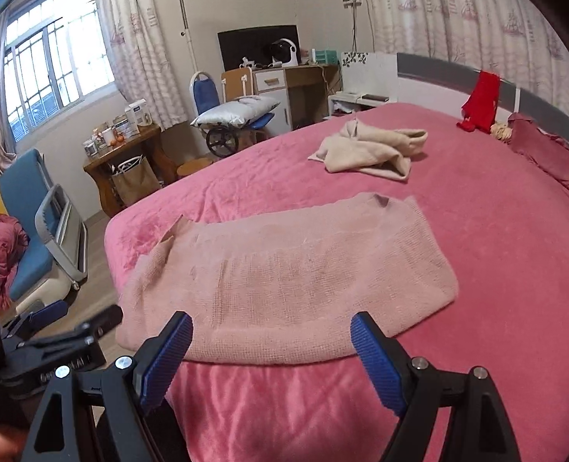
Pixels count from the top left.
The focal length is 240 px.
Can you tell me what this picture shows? It shows a pale pink knit garment laid out on a bed with a pink cover, with my black grippers in front of it and a cluttered bedroom behind.
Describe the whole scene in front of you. I'm facing a bed with a deep pink cover, where a pale pink knit garment is laid out and a cream cloth lies in a loose pile behind it. A red cloth hangs over the headboard, and patterned curtains hang at the windows. Beyond the bed are blue chairs, a small wooden table crowded with containers, and a desk with a dark screen.
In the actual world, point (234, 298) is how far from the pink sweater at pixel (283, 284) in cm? 6.8 cm
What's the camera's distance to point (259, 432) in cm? 18.9 cm
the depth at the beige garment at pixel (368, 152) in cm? 54.5 cm
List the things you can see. I see a pink-covered bed, a pale pink knit garment, a cream cloth, a red cloth on the headboard, blue chairs, a wooden table with containers, a desk with a dark screen, curtains and black grippers.
